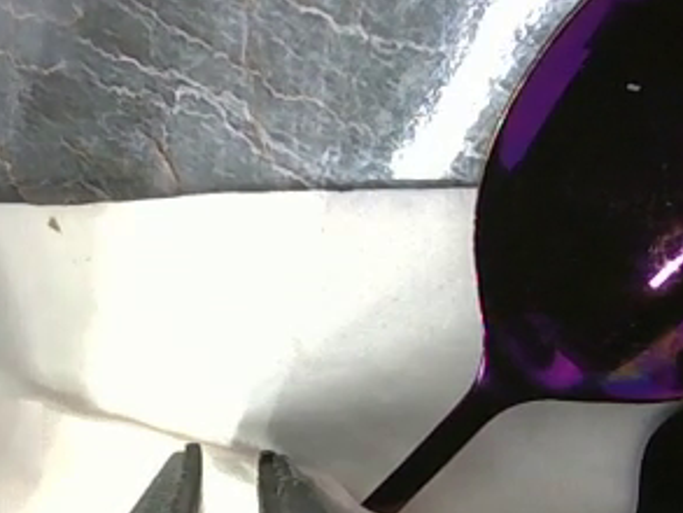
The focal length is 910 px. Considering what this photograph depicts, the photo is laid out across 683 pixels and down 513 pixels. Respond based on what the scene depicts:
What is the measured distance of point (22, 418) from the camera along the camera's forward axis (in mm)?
181

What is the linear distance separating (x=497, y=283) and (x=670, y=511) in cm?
3.5

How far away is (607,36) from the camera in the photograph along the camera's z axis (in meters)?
0.10

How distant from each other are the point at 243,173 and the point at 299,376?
0.106 feet

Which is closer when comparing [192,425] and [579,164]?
[579,164]

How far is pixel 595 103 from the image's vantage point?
10.3cm

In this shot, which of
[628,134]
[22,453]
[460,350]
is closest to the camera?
[628,134]

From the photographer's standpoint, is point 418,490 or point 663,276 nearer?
point 663,276

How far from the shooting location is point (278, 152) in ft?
0.42

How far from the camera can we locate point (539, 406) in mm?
119

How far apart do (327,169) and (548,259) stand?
1.29 inches

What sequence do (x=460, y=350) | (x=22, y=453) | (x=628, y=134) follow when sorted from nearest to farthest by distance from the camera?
(x=628, y=134), (x=460, y=350), (x=22, y=453)

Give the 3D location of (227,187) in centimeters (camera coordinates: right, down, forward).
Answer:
(-1.7, -1.0, 13.6)

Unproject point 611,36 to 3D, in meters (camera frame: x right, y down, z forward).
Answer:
(0.028, -0.022, 0.100)

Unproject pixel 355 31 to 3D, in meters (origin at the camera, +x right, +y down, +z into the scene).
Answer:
(0.001, -0.028, 0.117)

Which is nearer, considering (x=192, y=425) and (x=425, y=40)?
(x=425, y=40)

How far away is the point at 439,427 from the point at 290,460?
29 mm

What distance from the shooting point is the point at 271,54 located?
4.91 inches

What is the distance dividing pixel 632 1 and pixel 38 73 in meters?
0.09

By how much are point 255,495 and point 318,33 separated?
3.02 inches

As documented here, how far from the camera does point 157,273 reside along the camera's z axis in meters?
0.15

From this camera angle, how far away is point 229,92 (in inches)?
5.12

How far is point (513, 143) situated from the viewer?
0.11 meters
